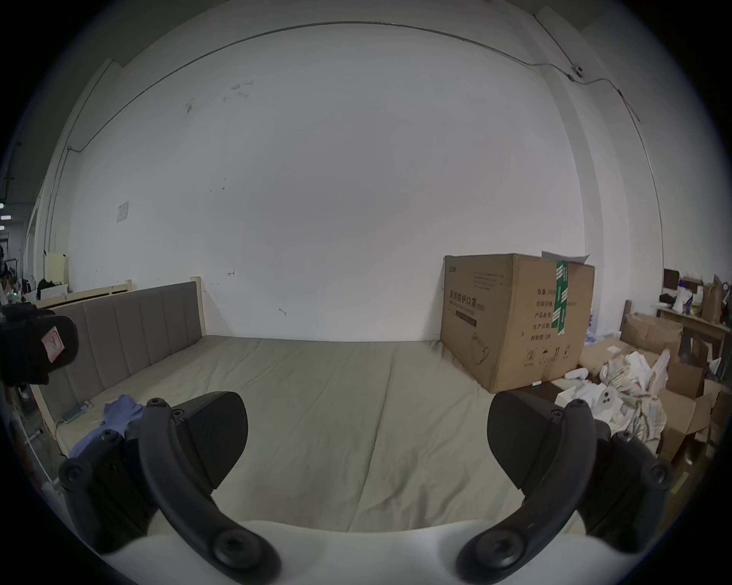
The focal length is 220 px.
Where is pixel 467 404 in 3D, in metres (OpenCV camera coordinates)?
(0.330, 0.361, 0.592)

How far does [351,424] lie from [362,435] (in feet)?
0.174

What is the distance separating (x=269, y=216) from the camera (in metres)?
1.100

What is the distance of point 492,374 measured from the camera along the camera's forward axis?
2.163ft

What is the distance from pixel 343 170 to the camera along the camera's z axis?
3.550 ft

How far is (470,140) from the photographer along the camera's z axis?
41.59 inches

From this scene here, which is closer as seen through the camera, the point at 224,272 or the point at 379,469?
the point at 379,469

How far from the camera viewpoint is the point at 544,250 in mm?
1171

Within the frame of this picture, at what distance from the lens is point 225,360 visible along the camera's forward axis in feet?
2.752

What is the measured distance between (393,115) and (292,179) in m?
0.739

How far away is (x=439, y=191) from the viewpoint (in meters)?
1.113

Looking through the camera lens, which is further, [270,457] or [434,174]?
[434,174]

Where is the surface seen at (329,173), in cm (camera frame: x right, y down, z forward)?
(-20.4, -66.7, 108.2)

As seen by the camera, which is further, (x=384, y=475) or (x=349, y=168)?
(x=349, y=168)

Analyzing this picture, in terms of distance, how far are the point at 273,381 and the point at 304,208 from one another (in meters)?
0.882

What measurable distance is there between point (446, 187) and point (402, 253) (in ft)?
1.586

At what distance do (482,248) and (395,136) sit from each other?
849mm

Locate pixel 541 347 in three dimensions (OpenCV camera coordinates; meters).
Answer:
(0.650, 0.204, 0.615)

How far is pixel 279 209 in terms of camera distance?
1098 millimetres

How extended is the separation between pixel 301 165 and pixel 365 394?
1.197 meters

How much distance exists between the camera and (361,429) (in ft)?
1.661
